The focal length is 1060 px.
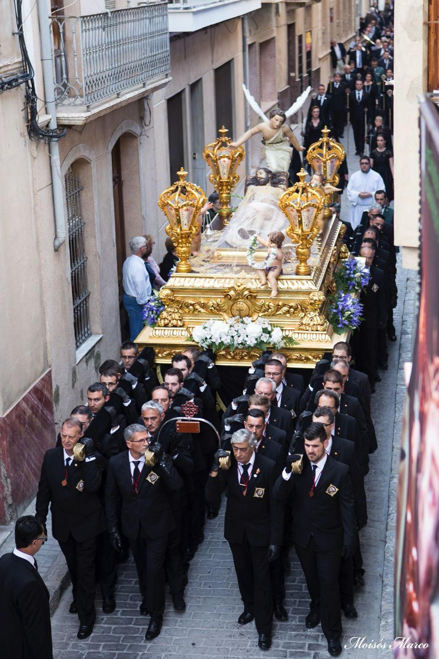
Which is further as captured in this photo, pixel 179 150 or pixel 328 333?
pixel 179 150

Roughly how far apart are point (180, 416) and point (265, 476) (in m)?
1.15

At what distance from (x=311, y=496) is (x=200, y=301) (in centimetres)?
402

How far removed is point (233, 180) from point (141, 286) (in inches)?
85.8

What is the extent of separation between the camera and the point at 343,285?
1206 centimetres

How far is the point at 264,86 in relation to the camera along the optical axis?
2757 centimetres

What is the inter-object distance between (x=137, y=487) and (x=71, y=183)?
5.16 meters

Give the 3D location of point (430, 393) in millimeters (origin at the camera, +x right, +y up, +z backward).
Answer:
(587, -179, -2950)

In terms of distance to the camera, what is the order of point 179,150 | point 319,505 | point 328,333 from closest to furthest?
point 319,505 < point 328,333 < point 179,150

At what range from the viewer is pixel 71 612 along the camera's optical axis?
806cm

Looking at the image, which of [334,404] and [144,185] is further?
[144,185]

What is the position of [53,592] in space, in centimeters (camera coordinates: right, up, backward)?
(-128, -202, -816)

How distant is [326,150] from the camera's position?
48.5ft

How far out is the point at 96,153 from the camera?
40.1 feet

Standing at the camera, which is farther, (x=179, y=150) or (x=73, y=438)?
(x=179, y=150)

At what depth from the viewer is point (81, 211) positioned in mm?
12103

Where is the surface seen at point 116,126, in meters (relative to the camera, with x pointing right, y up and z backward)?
(-1.28, 2.52, -13.12)

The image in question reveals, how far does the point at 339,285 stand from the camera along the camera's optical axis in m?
12.0

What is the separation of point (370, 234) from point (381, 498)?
178 inches

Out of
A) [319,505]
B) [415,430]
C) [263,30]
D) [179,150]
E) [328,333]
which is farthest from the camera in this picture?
[263,30]

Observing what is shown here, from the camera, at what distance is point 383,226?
46.3 feet

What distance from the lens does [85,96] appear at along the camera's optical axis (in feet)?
34.9

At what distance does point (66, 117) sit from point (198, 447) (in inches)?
147
